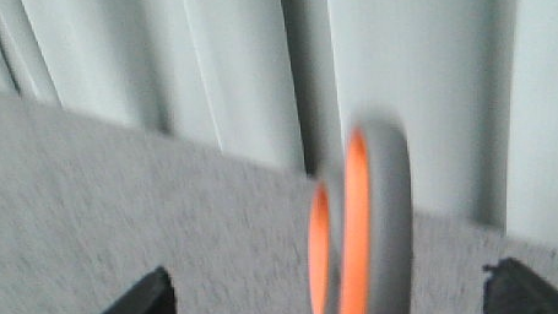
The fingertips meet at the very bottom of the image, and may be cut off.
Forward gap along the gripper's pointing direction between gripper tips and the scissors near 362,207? 3.8 cm
